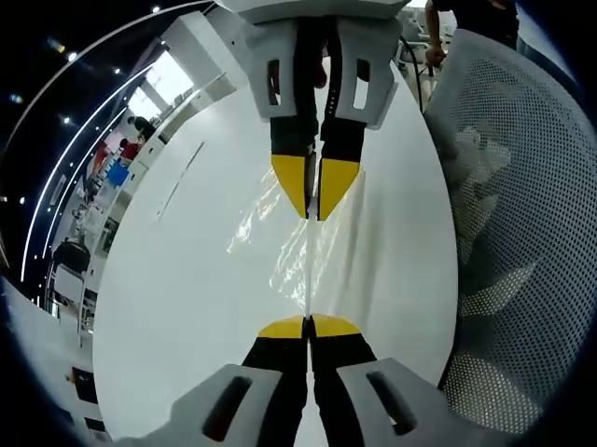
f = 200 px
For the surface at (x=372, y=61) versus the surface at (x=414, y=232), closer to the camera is the surface at (x=372, y=61).
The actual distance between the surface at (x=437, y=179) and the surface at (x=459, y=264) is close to 100 mm.
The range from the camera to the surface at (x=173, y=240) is 336 mm.
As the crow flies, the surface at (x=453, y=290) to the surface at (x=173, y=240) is 449 mm.
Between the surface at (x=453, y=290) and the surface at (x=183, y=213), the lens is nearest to the surface at (x=453, y=290).
